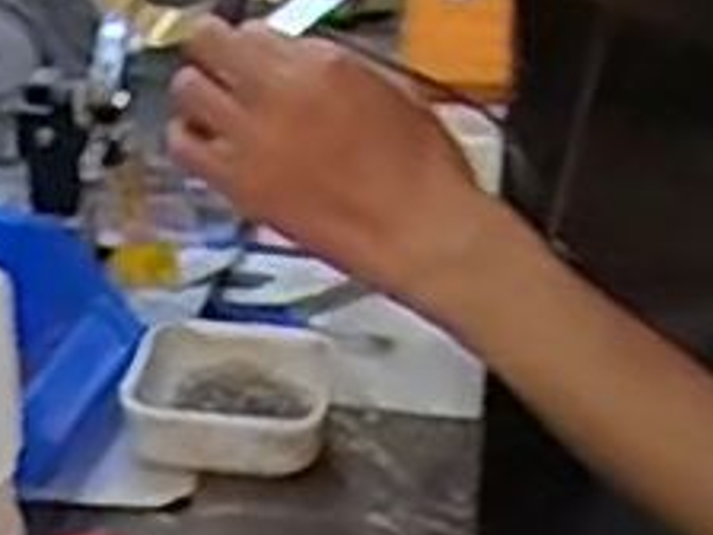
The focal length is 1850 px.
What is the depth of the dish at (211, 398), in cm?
74.6
